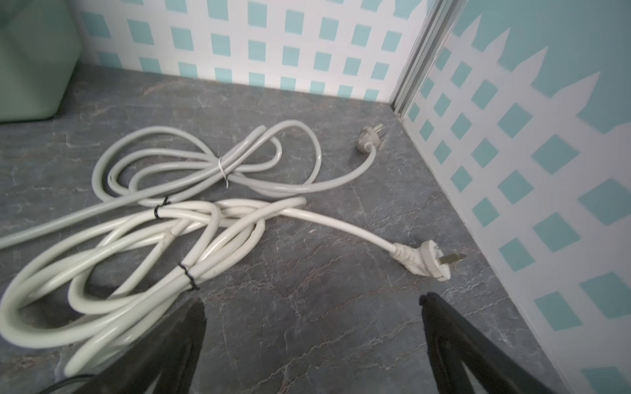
**Lateral offset, tool tip to the white plug located at (431,260)?
[1] 0.109 m to the right
[2] 0.109 m to the left**
[1]

**the depth at the white plug located at (431,260)?
[1] 0.202 m
[2] 0.321 m**
[1]

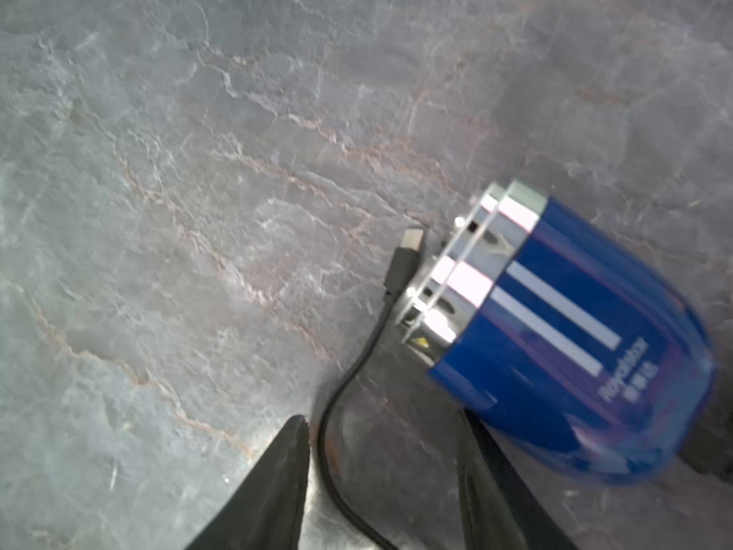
**Lateral offset, tool tip to the stiff plug located at (409,244)? Measure in m.**
0.010 m to the right.

**the depth at the smooth blue shaver located at (564,342)?
[1] 0.035 m
[2] 0.018 m
[3] 0.068 m**
[3]

